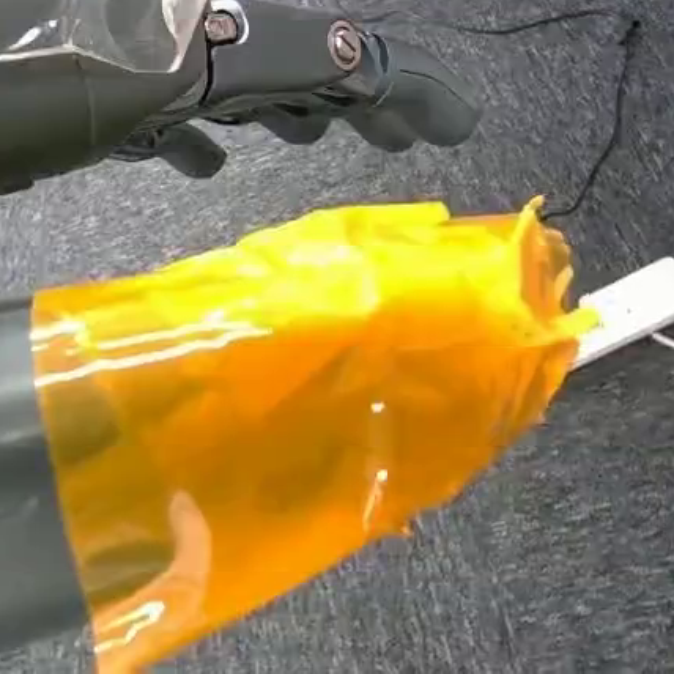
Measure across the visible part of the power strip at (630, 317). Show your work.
Real span ~ 6.8 cm
Edges: (614, 283), (640, 337)
Span in pixels = sqrt((640 - 614)**2 + (337 - 283)**2) = 60 px
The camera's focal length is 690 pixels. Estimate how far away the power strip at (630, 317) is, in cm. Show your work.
Distance = focal length * real span / span in pixels = 690 * 6.8 / 60 = 78.2 cm
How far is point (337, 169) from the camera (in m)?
1.081
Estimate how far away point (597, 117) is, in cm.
93.9
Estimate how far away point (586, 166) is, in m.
0.904
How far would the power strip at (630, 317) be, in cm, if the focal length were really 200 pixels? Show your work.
Distance = focal length * real span / span in pixels = 200 * 6.8 / 60 = 22.7 cm
